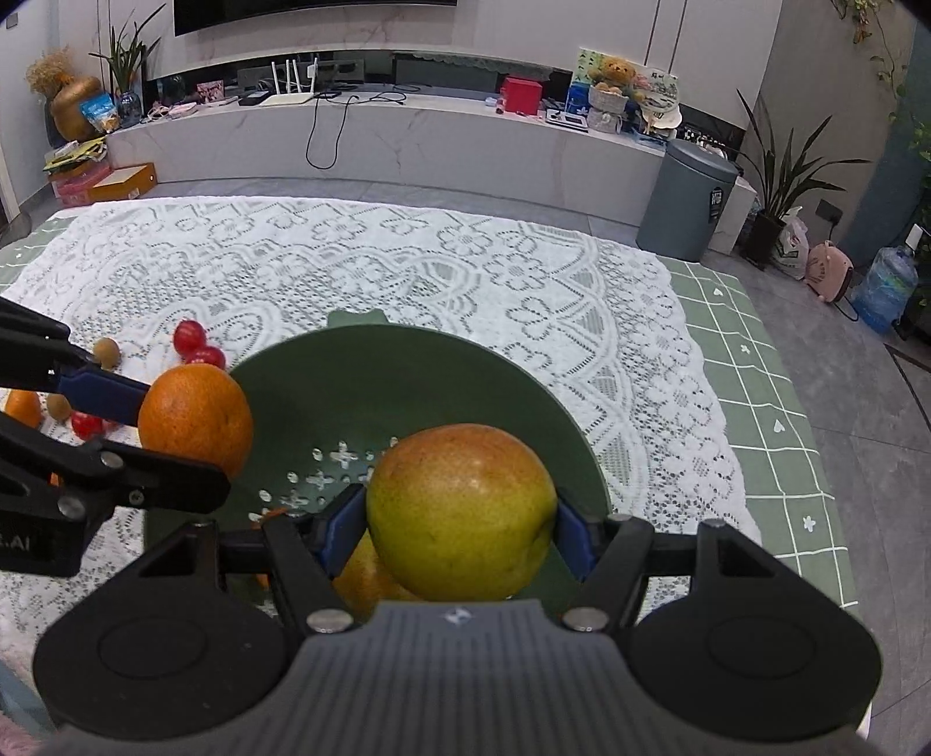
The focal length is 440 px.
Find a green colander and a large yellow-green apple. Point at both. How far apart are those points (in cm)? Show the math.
Green colander: at (334, 395), depth: about 23.9 cm
Large yellow-green apple: at (460, 507), depth: about 11.0 cm
Gap across the image: about 7.5 cm
Depth gap = 23.9 - 11.0 = 12.9 cm
Distance = sqrt(gap across the image^2 + depth gap^2) = sqrt(7.5^2 + 12.9^2) = 14.9 cm
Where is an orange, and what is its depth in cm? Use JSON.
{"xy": [195, 413], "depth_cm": 12.9}
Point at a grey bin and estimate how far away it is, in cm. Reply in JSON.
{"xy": [696, 179], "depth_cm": 105.6}
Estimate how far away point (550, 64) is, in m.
1.262
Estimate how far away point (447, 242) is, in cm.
44.3
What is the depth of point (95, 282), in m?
0.365
